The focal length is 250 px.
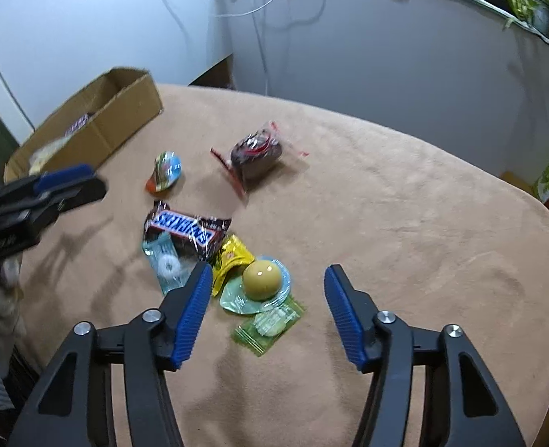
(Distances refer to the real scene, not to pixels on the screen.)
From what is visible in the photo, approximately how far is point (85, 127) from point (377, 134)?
13.09 inches

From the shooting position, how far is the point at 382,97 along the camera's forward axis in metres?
0.574

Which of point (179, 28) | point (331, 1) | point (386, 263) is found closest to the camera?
point (386, 263)

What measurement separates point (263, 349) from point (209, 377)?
4.3cm

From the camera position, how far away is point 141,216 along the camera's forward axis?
21.1cm

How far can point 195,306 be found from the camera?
0.091m

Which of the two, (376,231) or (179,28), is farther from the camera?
(179,28)

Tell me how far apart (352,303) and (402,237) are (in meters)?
0.124

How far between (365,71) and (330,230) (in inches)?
22.44

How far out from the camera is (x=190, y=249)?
0.576 ft

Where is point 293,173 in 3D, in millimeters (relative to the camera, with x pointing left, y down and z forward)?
(-17, -45, 222)

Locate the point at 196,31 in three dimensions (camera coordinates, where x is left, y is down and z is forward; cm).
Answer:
(21.0, -52.0, 49.9)

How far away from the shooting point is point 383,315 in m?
0.077

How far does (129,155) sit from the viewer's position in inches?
10.10

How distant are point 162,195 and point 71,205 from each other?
0.344ft

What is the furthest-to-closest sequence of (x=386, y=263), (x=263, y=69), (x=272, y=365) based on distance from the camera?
(x=263, y=69), (x=386, y=263), (x=272, y=365)

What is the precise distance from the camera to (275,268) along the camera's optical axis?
0.542 ft

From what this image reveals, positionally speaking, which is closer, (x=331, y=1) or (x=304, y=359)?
(x=304, y=359)

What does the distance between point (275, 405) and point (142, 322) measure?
0.115 meters

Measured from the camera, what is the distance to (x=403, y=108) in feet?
1.857

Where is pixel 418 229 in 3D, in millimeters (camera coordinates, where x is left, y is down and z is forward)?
(-123, 7, 184)

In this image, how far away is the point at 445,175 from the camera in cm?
20.8

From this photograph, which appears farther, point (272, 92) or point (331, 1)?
point (272, 92)
